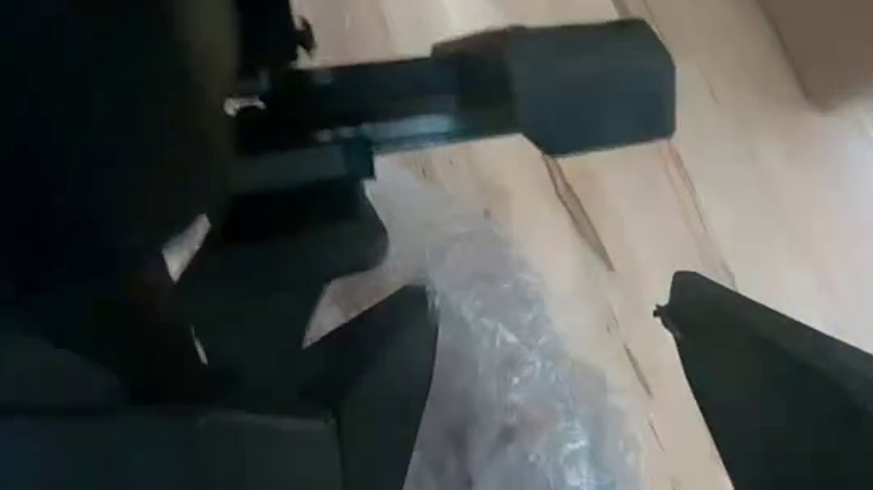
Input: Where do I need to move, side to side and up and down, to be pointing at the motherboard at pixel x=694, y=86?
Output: I don't see the motherboard anywhere in the frame.
Input: What's the left/right, up/down, in/out move that gets the jaws onto the crumpled wrap at pixel x=510, y=354?
Output: I'd say 0.8 centimeters left, 8.6 centimeters down and 9.5 centimeters forward.
